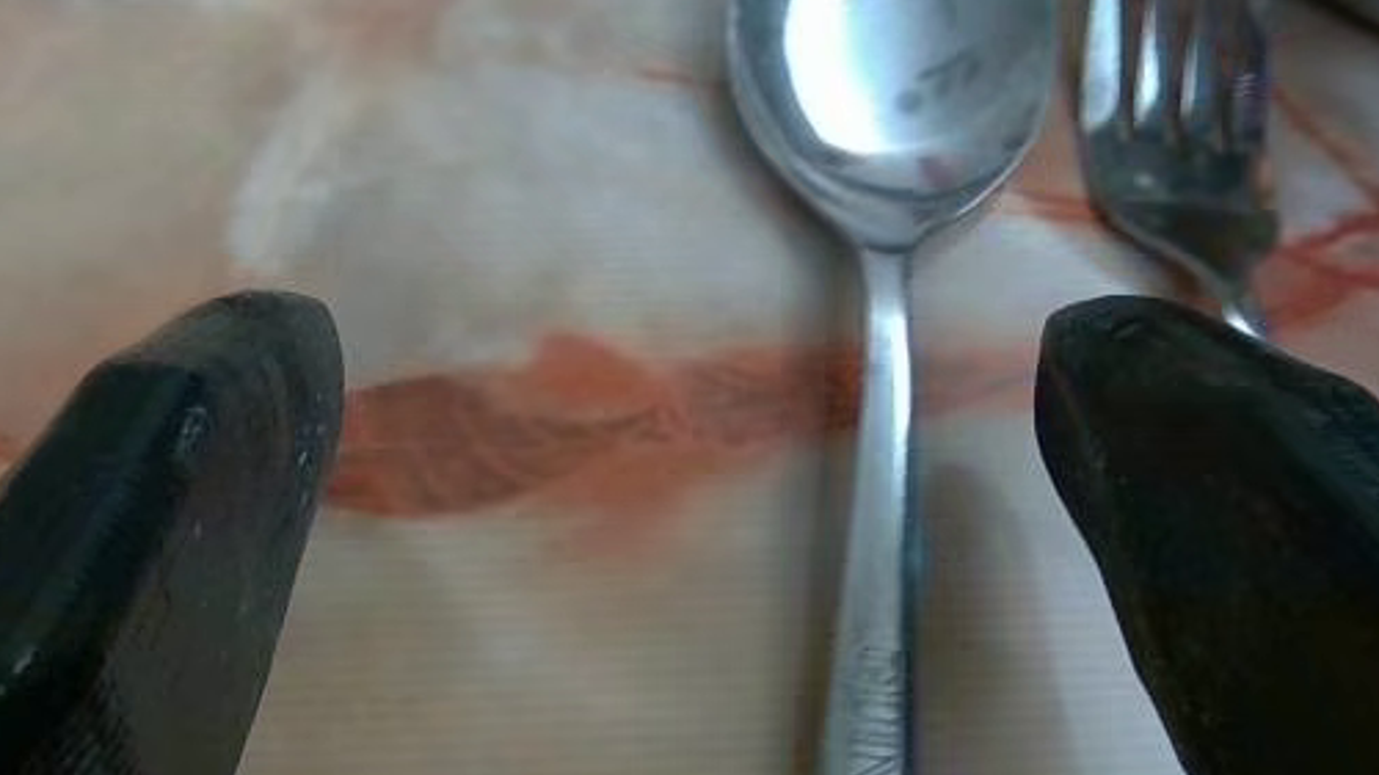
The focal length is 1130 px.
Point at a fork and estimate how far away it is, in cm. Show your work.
Position in the image: (1176, 95)
Edge pixels: (1079, 112), (1266, 108)
Size in pixels = sqrt((1266 - 1079)^2 + (112 - 108)^2) = 187 px
Real size ≈ 2.5 cm
Distance from the camera = focal length * real size / size in pixels = 1130 * 2.5 / 187 = 15.1 cm
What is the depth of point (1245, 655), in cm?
7.1
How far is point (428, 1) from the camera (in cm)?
15.7
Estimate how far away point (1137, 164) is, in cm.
14.0
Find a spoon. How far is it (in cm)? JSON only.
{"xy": [894, 6], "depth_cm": 13.8}
